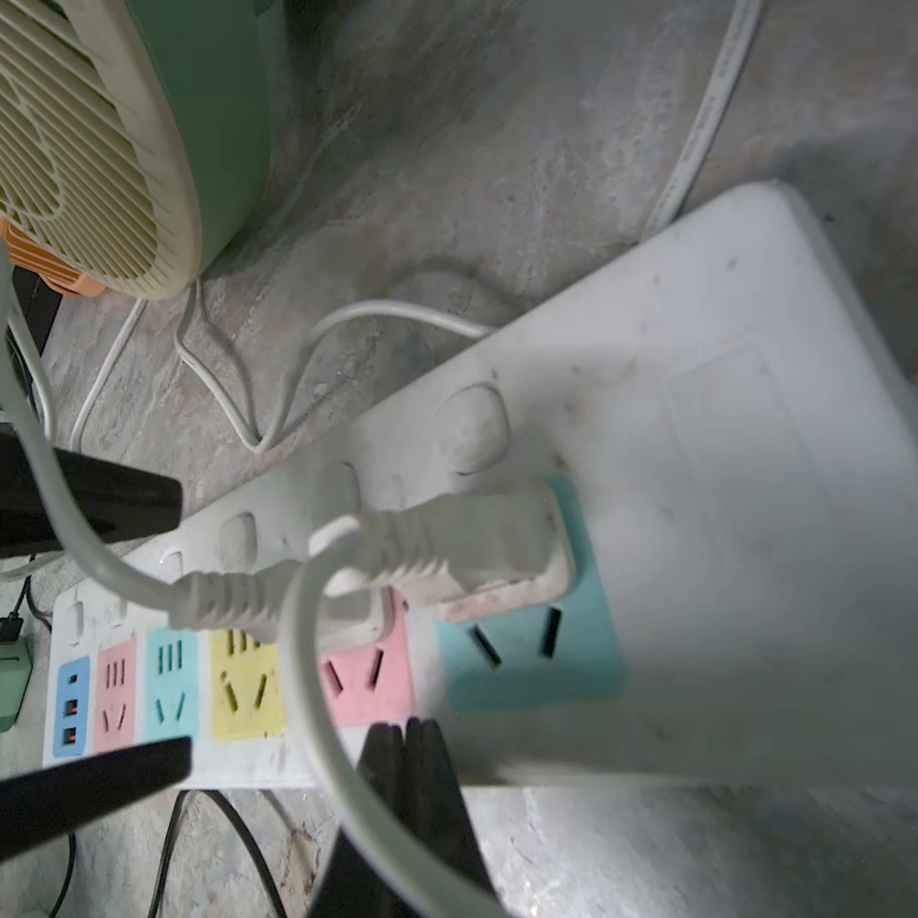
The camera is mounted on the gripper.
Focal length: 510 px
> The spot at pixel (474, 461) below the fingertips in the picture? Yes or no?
No.
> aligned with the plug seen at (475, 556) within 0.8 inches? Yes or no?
no
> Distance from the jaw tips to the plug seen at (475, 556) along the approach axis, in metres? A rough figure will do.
Approximately 0.01 metres.
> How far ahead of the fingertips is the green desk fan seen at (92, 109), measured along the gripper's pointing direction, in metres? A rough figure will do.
0.12 metres more.
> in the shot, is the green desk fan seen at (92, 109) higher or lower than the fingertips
The green desk fan seen at (92, 109) is higher in the shot.
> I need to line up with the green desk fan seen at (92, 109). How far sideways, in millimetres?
Should be 92 millimetres left.
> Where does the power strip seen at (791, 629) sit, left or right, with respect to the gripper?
Easy: right.
